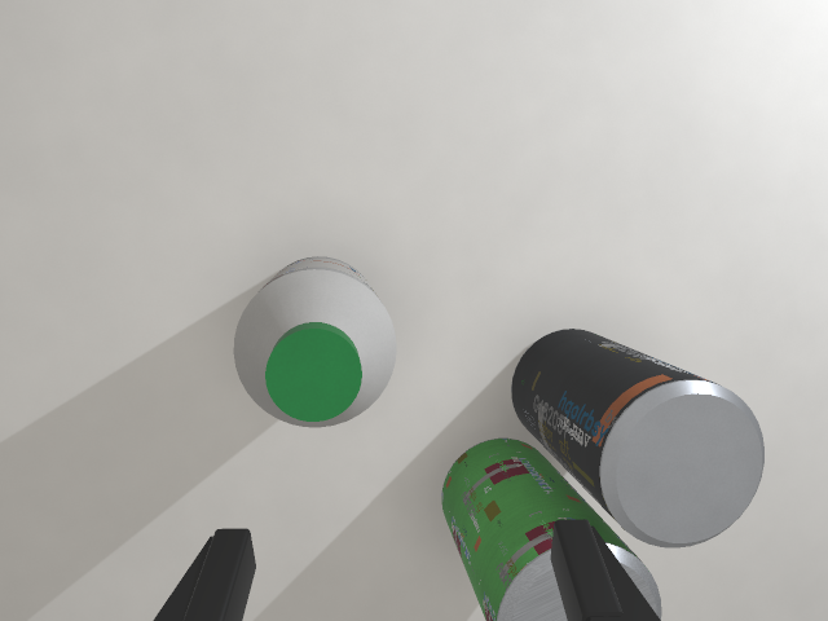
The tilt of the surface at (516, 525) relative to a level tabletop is 90°.
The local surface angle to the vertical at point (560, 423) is 0°.
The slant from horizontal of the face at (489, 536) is 90°.
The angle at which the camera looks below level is 79°.
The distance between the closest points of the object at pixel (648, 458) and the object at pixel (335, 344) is 7.9 centimetres.
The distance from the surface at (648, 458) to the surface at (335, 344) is 12.3 centimetres.
